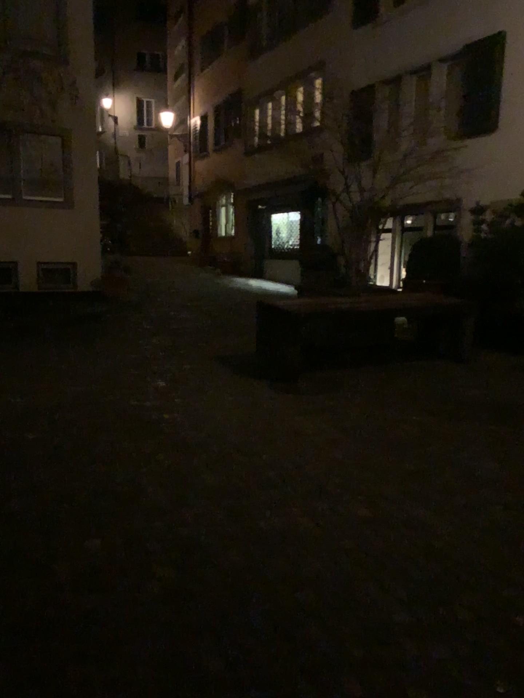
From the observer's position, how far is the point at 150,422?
175 inches

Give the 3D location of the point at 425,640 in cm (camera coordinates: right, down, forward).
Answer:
(62, 113, 216)

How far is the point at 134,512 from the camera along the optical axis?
3037 millimetres

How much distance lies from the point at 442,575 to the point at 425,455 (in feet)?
4.99

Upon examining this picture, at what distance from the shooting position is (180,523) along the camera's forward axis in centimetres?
295

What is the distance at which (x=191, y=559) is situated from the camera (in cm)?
263

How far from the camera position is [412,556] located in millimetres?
2754

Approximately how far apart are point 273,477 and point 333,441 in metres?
0.83

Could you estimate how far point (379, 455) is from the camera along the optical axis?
13.3 ft

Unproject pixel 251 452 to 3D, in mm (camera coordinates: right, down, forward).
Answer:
(-67, 765, 3953)

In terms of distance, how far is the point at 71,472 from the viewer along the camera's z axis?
3496mm

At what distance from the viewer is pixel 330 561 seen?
266 centimetres

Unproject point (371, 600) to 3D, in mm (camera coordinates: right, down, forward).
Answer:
(458, 1074, 2389)

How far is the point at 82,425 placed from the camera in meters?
4.30
